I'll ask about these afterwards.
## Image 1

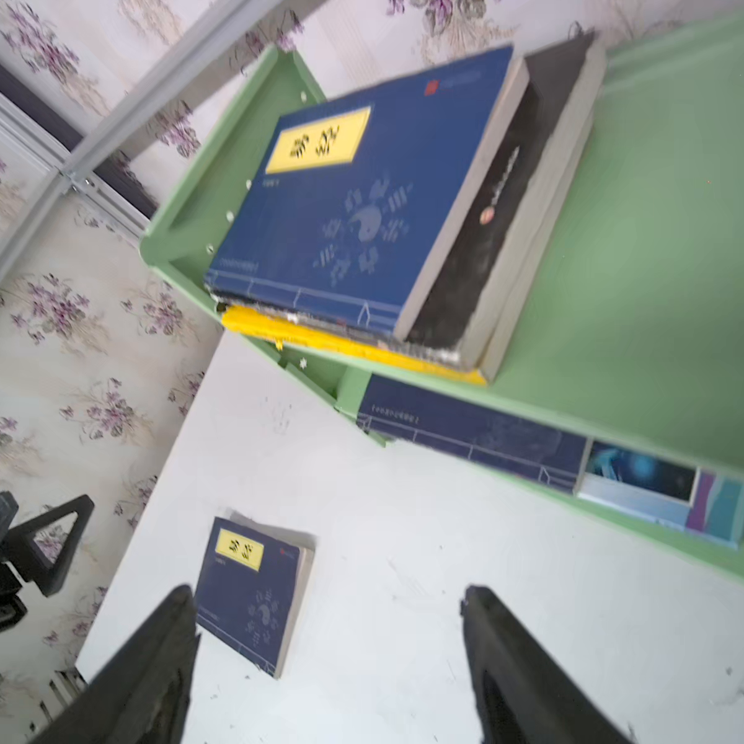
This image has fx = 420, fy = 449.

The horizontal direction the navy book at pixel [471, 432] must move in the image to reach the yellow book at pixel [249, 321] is left.
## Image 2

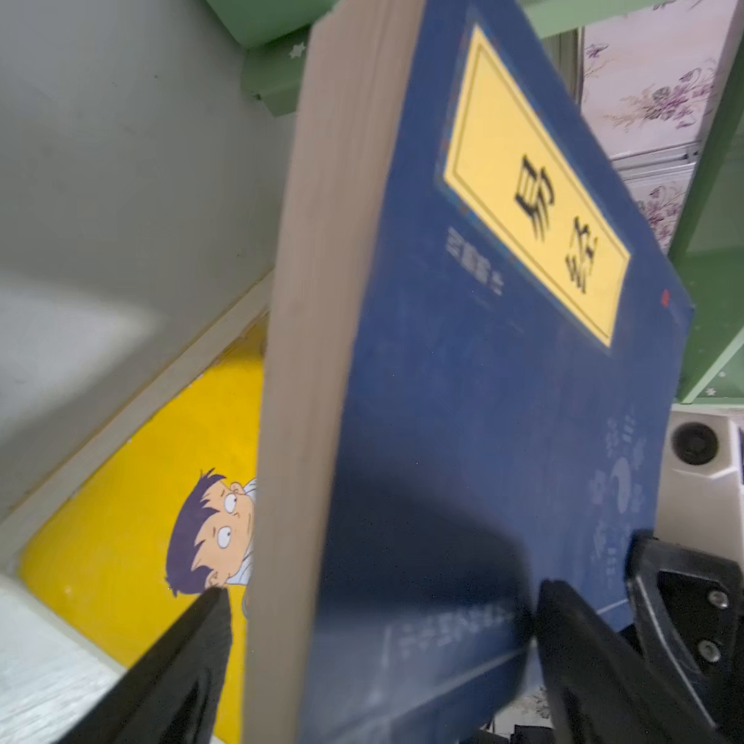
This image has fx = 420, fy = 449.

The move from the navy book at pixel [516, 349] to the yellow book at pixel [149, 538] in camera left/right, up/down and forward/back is 4 in left, 2 in down and 2 in forward.
